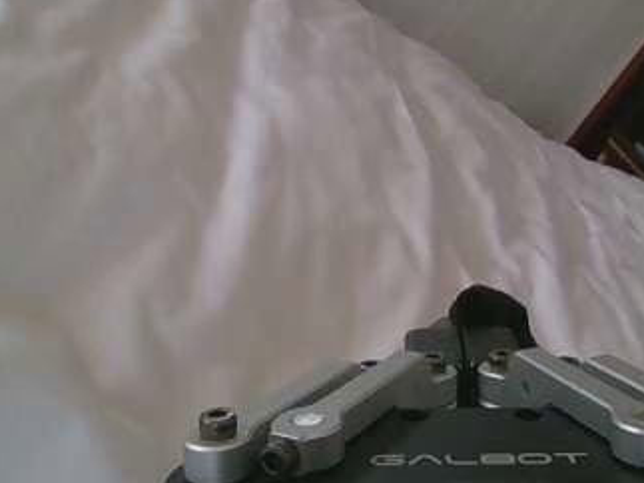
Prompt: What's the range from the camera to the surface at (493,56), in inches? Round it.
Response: 137 inches.

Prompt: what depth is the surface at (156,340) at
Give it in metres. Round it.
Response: 0.39 metres.

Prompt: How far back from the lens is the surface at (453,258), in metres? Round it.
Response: 0.66 metres.

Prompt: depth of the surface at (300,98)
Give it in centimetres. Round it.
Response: 76 centimetres.

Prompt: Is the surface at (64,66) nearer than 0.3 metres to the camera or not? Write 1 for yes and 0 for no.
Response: 0

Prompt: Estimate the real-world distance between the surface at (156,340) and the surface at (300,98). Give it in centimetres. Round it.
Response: 41 centimetres.

